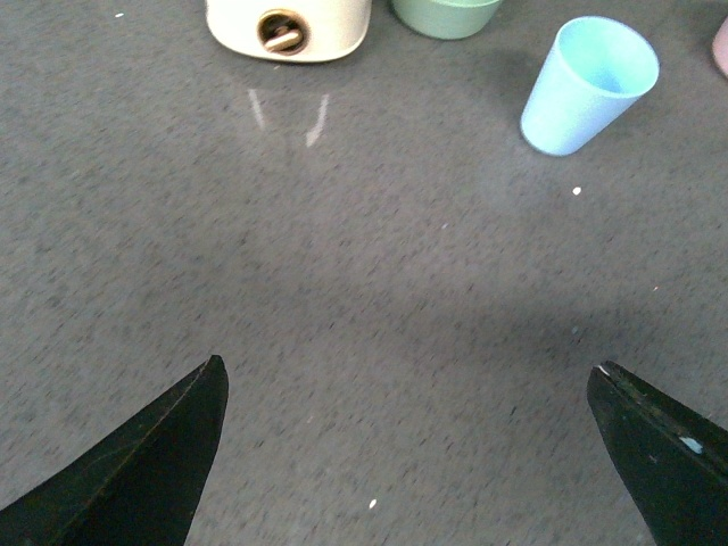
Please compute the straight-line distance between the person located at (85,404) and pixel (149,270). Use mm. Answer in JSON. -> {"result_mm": null}
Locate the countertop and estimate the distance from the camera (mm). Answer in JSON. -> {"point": [341, 283], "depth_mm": 309}
